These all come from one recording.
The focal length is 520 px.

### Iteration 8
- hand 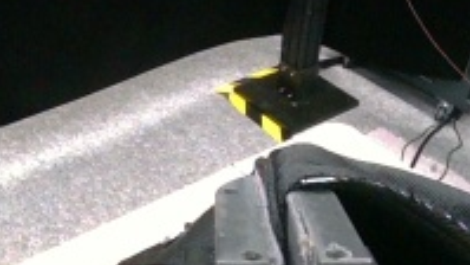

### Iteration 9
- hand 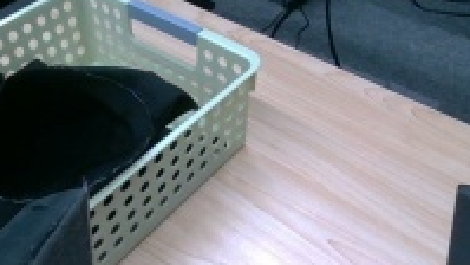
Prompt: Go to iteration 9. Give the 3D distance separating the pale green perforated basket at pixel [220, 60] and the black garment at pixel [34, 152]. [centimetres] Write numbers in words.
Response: Sixteen centimetres.

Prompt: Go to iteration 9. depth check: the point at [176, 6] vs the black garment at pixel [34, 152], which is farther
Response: The point at [176, 6].

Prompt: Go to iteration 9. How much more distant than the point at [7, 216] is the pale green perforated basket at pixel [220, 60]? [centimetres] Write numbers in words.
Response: Fifteen centimetres.

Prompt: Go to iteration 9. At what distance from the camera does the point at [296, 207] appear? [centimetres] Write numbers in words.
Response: Thirty-nine centimetres.

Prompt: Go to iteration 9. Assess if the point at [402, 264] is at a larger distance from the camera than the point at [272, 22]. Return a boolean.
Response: False

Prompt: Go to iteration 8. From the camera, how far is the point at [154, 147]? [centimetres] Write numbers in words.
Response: One hundred fifty centimetres.

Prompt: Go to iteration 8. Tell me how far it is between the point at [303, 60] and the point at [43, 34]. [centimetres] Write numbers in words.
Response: Seventy-eight centimetres.

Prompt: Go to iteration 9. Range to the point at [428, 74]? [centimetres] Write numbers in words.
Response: One hundred fifty-nine centimetres.

